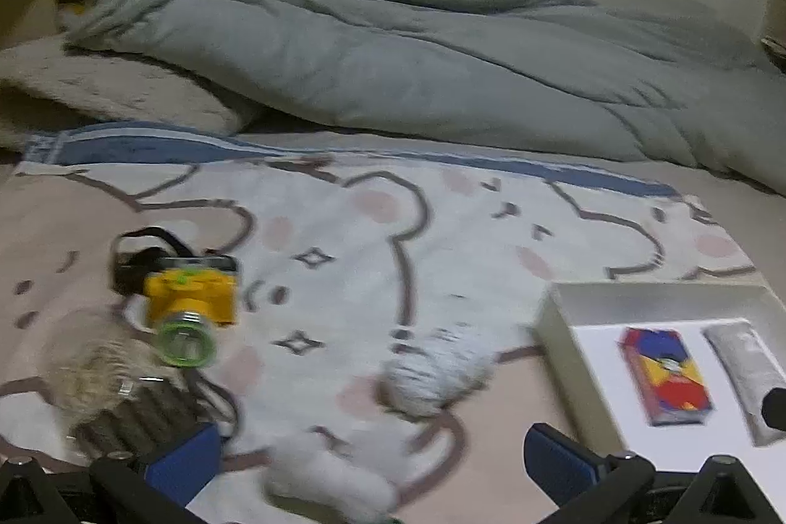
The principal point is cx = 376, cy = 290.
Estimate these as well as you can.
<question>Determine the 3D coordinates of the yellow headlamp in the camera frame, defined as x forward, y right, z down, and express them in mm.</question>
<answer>(325, -137, -14)</answer>
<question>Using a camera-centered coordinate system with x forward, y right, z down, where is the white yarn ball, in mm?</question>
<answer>(291, 36, 39)</answer>
